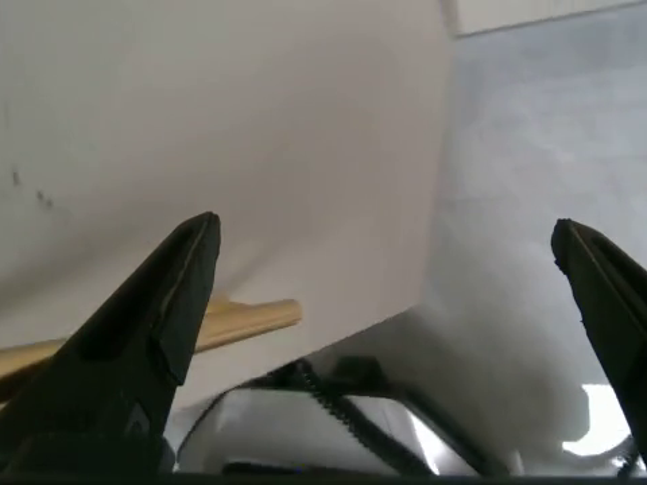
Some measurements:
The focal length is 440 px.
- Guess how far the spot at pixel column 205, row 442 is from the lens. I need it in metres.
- Approx. 0.587 m
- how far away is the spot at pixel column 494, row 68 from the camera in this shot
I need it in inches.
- Approx. 26.6 in
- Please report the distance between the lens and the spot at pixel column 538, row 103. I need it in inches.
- Approx. 25.5 in
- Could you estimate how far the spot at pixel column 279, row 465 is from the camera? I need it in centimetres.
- Approx. 54.4 cm
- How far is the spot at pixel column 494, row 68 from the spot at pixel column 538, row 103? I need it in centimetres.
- Approx. 9.1 cm
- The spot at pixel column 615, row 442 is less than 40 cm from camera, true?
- No
